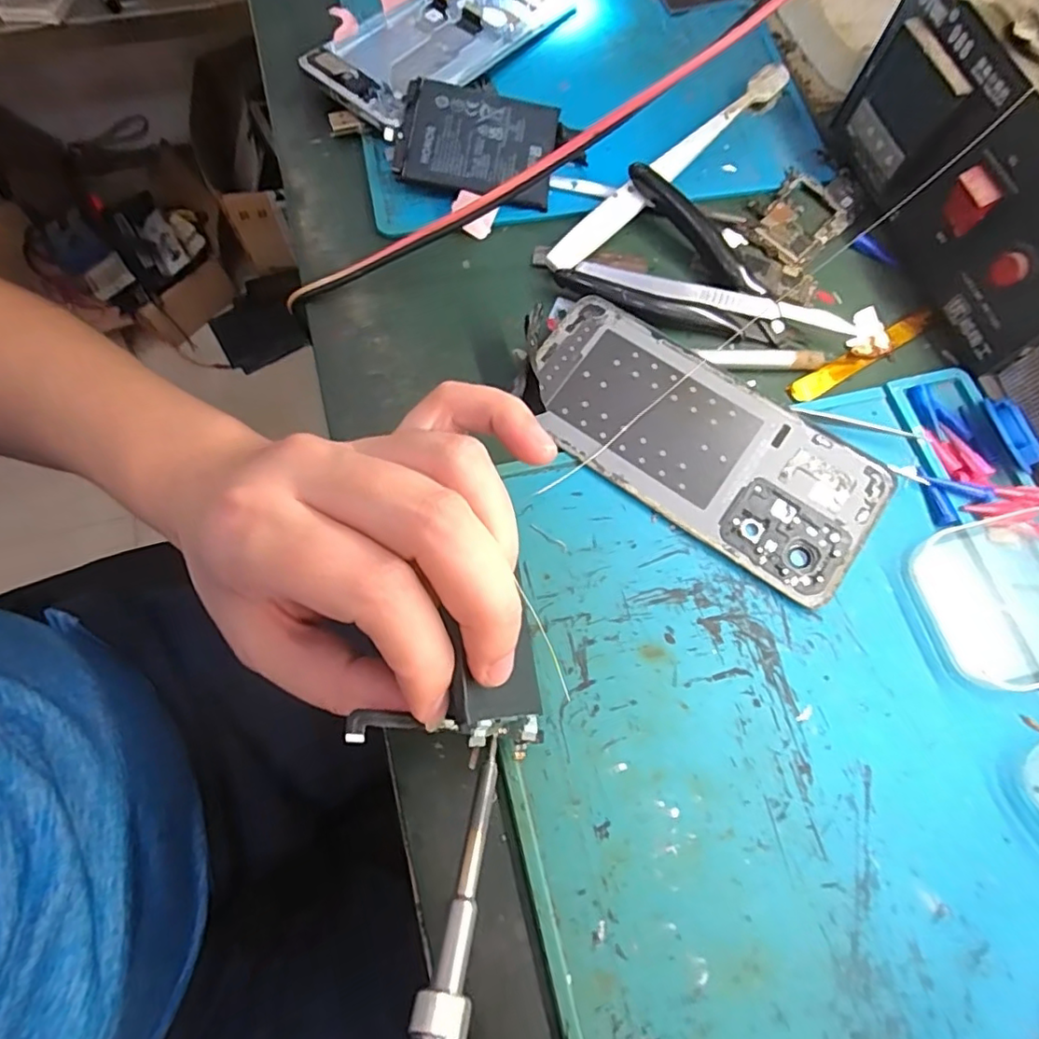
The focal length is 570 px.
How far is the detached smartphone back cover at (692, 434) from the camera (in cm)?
24.7
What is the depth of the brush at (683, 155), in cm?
29.8
